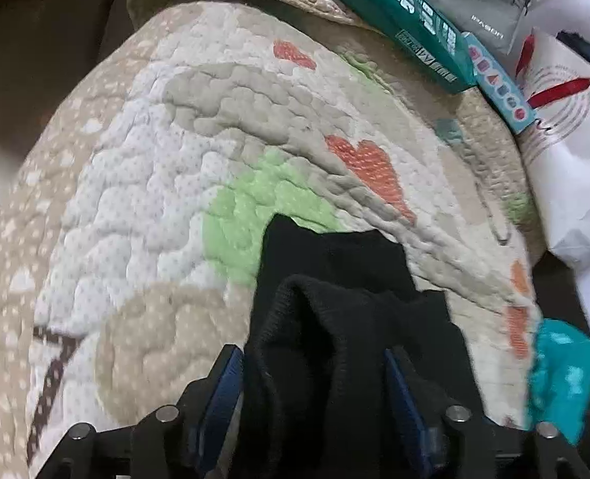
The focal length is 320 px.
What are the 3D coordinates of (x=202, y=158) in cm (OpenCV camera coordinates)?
(-5.0, -4.4, 16.2)

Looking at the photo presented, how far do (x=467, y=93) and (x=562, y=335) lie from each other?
0.422 m

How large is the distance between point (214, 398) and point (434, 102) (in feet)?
1.490

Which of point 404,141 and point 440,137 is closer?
point 404,141

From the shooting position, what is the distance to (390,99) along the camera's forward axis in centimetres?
35.0

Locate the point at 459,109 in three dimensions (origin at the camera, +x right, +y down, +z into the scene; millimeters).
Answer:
(246, -205, 407)

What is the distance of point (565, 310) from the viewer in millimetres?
438

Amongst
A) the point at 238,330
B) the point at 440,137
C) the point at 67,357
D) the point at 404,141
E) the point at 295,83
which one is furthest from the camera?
the point at 440,137

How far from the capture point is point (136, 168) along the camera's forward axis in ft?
0.460

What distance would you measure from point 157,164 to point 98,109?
60mm

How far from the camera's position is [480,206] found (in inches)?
15.40

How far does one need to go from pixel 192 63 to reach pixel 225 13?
0.099 metres

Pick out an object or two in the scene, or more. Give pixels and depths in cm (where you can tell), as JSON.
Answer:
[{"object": "turquoise cloth", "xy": [567, 374], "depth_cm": 28.4}, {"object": "quilted heart-pattern mat", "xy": [149, 189], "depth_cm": 13.9}, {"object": "black pants", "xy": [340, 312]}]

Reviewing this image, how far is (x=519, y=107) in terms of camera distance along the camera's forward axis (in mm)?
435

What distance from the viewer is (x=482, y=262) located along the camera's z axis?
289 mm

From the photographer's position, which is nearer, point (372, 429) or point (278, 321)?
point (372, 429)

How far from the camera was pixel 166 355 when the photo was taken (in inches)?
4.51

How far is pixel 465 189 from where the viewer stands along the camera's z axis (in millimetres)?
376
